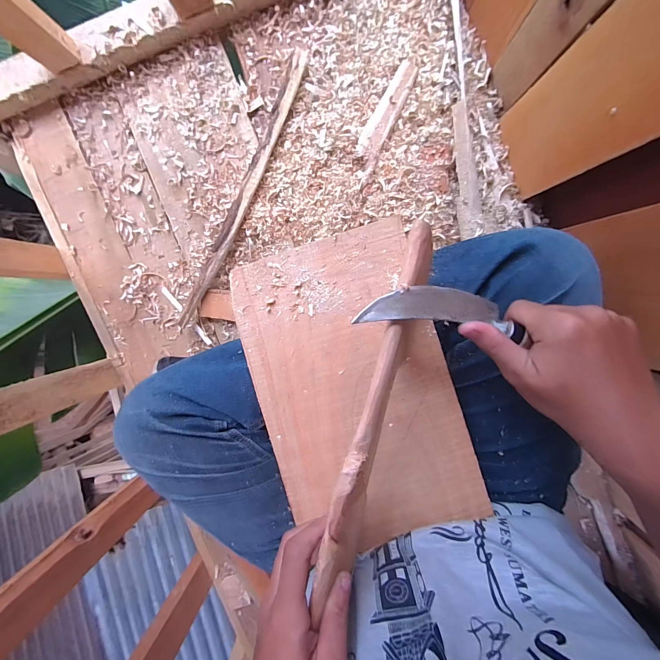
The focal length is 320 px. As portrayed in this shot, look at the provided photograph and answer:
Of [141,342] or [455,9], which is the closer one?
[455,9]

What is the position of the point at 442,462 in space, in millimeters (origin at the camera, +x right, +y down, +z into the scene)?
(118, 139, 341)

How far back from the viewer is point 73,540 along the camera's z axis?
0.419m

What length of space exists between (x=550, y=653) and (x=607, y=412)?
0.158 metres

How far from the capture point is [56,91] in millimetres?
469

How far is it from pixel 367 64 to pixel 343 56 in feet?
0.121

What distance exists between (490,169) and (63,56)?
0.590m

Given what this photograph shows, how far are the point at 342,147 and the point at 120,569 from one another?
2.087 metres

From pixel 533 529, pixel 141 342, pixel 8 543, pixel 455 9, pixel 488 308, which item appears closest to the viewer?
pixel 488 308

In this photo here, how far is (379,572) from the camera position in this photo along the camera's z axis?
0.289 meters

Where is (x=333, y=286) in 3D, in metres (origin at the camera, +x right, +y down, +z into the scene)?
(0.003, -0.046, 0.344)

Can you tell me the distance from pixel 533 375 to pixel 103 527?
57.2cm

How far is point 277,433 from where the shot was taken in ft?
1.144

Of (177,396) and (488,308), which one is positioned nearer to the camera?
(488,308)

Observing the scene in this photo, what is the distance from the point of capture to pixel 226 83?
1.554 feet

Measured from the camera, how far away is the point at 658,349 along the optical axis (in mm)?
332

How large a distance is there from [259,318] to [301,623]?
253mm

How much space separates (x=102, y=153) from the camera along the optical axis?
0.500m

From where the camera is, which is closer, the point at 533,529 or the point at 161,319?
the point at 533,529

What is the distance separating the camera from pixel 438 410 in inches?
13.43

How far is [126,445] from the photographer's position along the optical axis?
33.8cm

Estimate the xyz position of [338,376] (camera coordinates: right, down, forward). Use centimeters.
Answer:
(0.9, 4.9, 34.4)

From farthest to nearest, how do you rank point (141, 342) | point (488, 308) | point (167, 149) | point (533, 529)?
point (141, 342) > point (167, 149) > point (533, 529) > point (488, 308)
